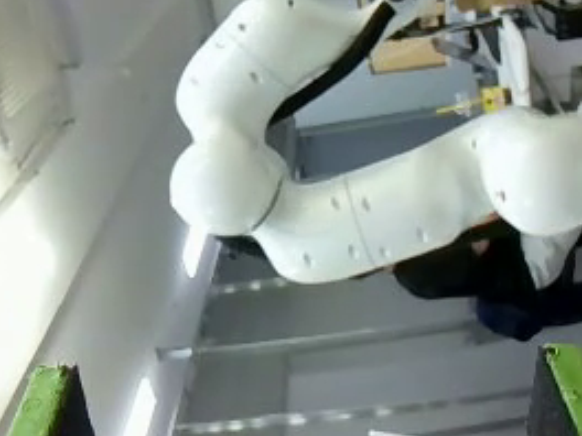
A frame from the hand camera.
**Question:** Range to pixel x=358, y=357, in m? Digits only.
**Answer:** 4.037

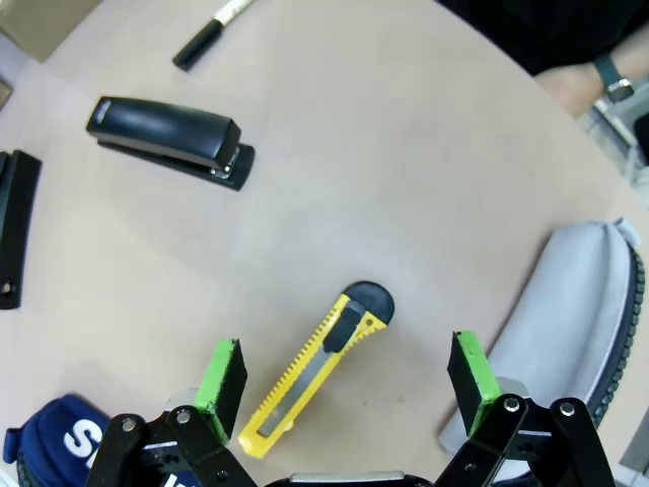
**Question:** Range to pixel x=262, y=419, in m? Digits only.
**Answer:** 0.226

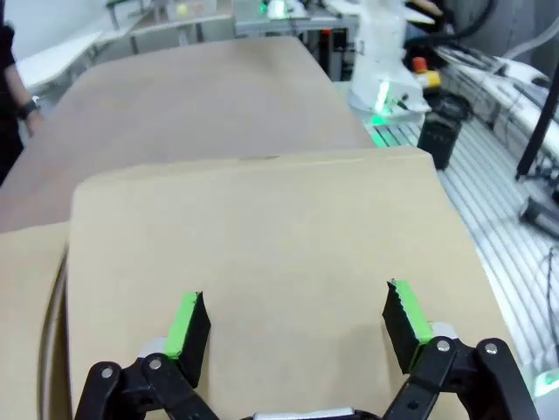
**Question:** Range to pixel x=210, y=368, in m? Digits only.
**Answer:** 0.129

